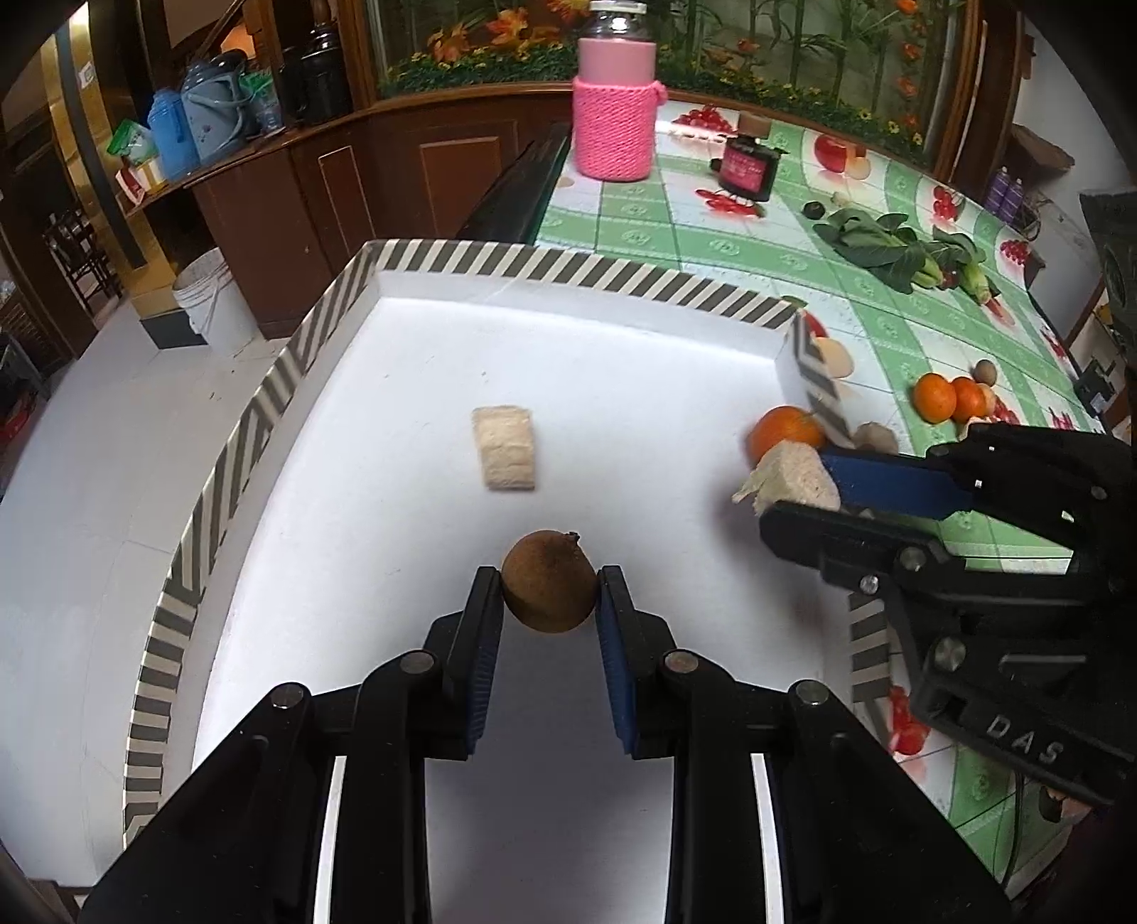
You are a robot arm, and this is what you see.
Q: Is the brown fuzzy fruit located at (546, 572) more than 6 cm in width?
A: No.
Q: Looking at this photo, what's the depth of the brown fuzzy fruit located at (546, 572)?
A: Roughly 11 cm.
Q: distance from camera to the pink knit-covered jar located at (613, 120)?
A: Roughly 28 cm.
